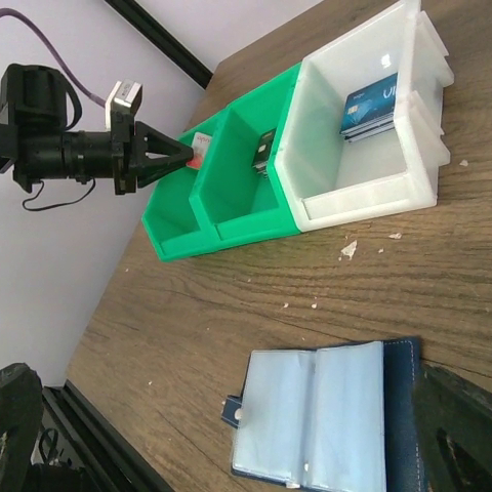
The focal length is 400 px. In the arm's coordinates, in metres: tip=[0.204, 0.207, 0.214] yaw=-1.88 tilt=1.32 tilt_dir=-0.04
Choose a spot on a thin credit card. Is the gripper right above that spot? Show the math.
Thin credit card: at (369, 105)
Where the gripper would land: right of the image
Error right in the image ≈ 0.031 m, after correcting for the viewing angle (in raw pixels, the point is left of the landing spot)
Error up in the image ≈ 0.331 m
Image right, in the arm's axes = (cos(yaw), sin(yaw)) = (cos(-1.88), sin(-1.88)) = (-0.304, -0.953)
Image up, in the arm's axes = (-sin(yaw), cos(yaw)) = (0.953, -0.304)
Move = error right * image right + error up * image up = 0.031 * (-0.304, -0.953) + 0.331 * (0.953, -0.304) = (0.306, -0.130) m
Target = tip + move = (0.204, 0.207) + (0.306, -0.130) = (0.510, 0.077) m
Length of the move = sqrt(0.306^2 + (-0.130)^2) = 0.332 m
Lined up (within 0.02 m)? 0.332 >= 0.02, so no
